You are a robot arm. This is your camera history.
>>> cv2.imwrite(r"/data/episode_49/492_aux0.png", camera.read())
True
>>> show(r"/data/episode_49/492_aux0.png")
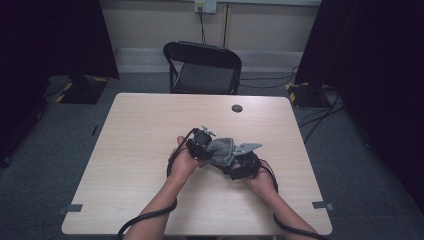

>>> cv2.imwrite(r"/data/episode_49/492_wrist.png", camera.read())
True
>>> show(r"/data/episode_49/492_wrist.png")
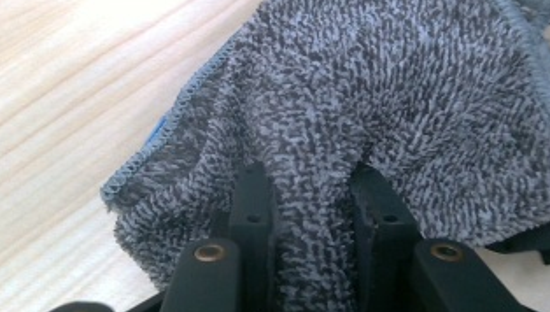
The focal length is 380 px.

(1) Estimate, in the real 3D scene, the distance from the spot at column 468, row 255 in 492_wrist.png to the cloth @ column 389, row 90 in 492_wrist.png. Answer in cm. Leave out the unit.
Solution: 4.4
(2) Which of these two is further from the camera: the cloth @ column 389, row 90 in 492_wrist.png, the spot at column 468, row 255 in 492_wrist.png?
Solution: cloth @ column 389, row 90 in 492_wrist.png
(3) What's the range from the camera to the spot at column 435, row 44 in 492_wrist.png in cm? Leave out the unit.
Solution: 9.5
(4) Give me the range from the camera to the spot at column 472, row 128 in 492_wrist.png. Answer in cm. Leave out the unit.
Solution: 9.5
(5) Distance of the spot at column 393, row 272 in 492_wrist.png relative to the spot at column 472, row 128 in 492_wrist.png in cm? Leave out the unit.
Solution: 4.5
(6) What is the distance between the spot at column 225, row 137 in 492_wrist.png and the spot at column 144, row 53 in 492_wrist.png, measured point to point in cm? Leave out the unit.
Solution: 9.6
